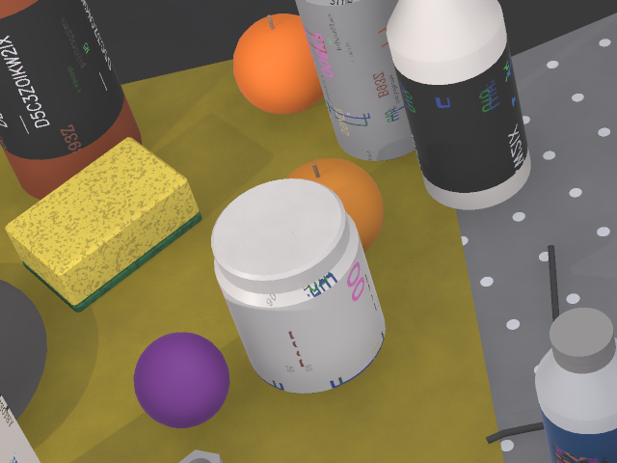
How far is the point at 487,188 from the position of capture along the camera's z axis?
1017 mm

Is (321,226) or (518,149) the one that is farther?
(518,149)

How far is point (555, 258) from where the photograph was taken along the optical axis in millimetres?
991

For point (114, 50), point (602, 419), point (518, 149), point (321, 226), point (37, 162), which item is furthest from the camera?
point (114, 50)

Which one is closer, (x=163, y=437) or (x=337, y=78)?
(x=163, y=437)

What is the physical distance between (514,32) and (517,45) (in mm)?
28

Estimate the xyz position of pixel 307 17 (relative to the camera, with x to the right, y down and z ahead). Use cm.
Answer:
(-0.1, -12.6, 100.2)

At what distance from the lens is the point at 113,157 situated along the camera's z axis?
108.1cm

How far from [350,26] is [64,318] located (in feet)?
0.83

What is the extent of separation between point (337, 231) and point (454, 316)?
0.368 feet

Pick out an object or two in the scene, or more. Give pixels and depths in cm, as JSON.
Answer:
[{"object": "ball", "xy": [181, 380], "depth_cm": 92.7}, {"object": "jar", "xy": [298, 285], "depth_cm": 89.5}]

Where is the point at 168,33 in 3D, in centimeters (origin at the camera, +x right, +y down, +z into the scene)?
(-19.6, -27.7, 238.3)

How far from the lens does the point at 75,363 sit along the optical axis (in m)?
1.02

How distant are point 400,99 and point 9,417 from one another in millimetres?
345

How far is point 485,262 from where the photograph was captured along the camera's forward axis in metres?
1.00

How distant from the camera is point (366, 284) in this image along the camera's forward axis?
934 millimetres

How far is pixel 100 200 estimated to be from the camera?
105.6 cm

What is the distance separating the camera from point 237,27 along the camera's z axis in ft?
7.73
